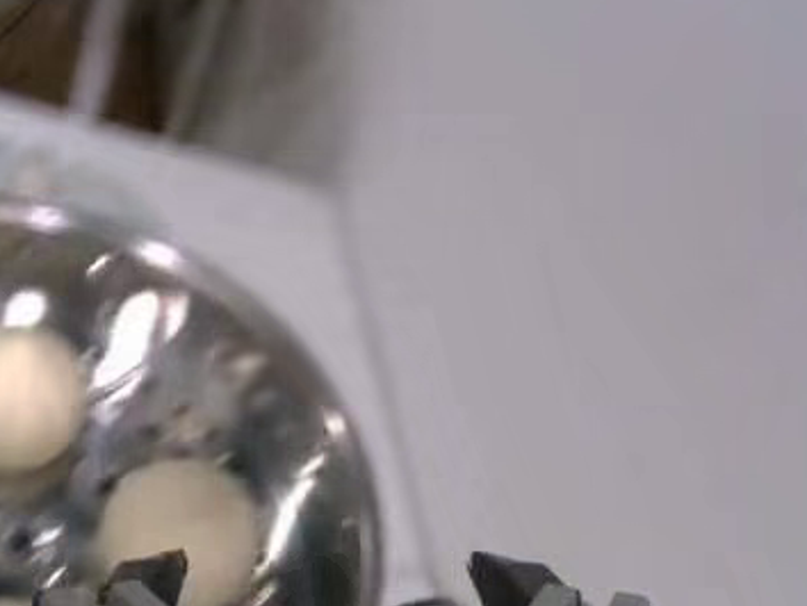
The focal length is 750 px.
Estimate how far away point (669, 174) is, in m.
0.463
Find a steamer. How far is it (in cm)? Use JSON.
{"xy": [322, 500], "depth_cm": 35.1}
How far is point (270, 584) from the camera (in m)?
0.361
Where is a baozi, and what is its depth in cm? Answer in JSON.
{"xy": [3, 395], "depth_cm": 33.7}
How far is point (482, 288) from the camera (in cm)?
61.9
